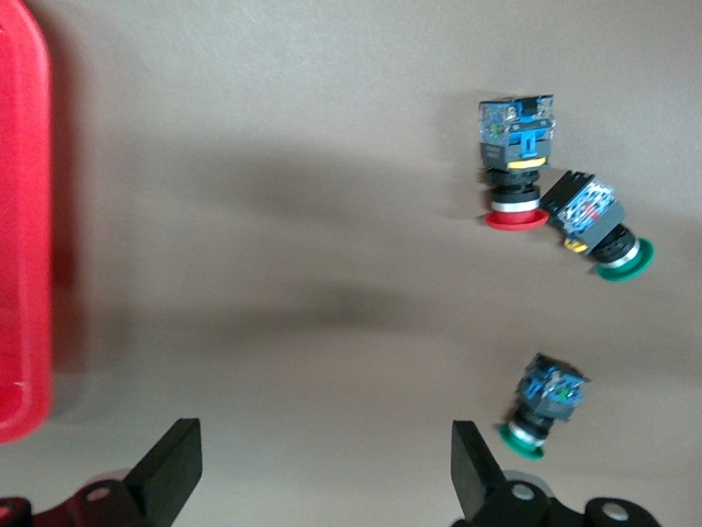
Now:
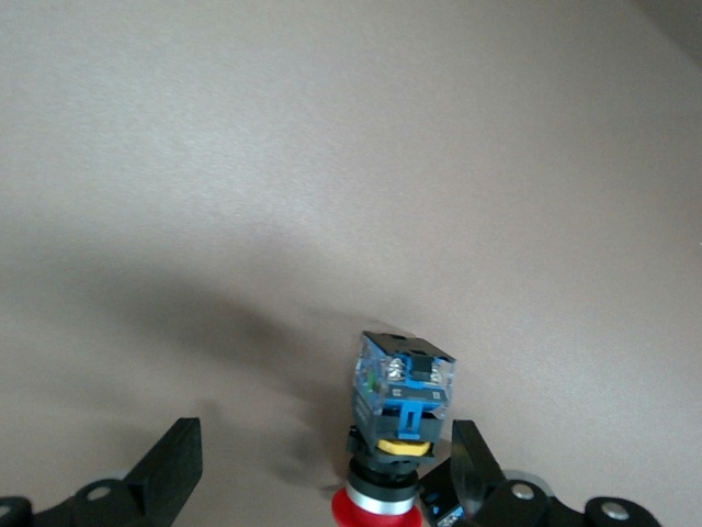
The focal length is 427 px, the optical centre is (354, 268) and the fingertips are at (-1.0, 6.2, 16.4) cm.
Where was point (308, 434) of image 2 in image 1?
[457, 184]
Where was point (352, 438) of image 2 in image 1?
[490, 173]
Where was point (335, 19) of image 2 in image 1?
out of view
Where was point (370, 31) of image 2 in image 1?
out of view
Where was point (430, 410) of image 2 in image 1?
[541, 136]
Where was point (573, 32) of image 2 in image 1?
out of view
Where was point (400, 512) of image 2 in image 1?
[532, 208]
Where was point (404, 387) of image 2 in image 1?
[520, 123]
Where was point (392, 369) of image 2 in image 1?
[509, 114]
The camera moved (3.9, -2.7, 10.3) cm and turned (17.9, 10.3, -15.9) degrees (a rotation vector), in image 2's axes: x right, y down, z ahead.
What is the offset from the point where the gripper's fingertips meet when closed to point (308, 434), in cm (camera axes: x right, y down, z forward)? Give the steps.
Match in image 1: (457, 184)
Lens distortion: small
Corrected for the turn = (457, 184) rotated by (-17.9, -10.3, 15.9) degrees = (379, 338)
Disparity in y = 338 - 434 = -96 px
Pixels from centre = 338 - 268 = 70 px
Depth = (focal length · move down - pixels from centre · move ahead) / disparity = (427 · (-2.7) - 70 · 10.3) / (-96) = (-1152.9 - 721) / (-96) = -1873.9 / (-96) = 19.5 cm
Right of the camera = (x - centre x) · depth / focal length = (308 - 354) · 19.5 / 427 = -2.1 cm
Down from the camera = (y - centre y) · depth / focal length = (434 - 268) · 19.5 / 427 = 7.6 cm
Offset = (right, down, depth) - fingertips = (-2.1, 7.6, 19.5) - (-1.0, 6.2, 16.4) = (-1.1, 1.4, 3.1) cm
Between the fingers? no
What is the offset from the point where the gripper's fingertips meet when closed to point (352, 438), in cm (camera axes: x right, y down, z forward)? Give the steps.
Match in image 1: (490, 173)
Lens distortion: small
Corrected for the turn = (490, 173) rotated by (-17.9, -10.3, 15.9) degrees = (410, 336)
Disparity in y = 336 - 438 = -102 px
Pixels from centre = 336 - 268 = 68 px
Depth = (focal length · move down - pixels from centre · move ahead) / disparity = (427 · (-2.7) - 68 · 10.3) / (-102) = (-1152.9 - 700.4) / (-102) = -1853.3 / (-102) = 18.2 cm
Right of the camera = (x - centre x) · depth / focal length = (352 - 354) · 18.2 / 427 = -0.1 cm
Down from the camera = (y - centre y) · depth / focal length = (438 - 268) · 18.2 / 427 = 7.2 cm
Offset = (right, down, depth) - fingertips = (-0.1, 7.2, 18.2) - (-1.0, 6.2, 16.4) = (0.9, 1.0, 1.8) cm
Between the fingers? no
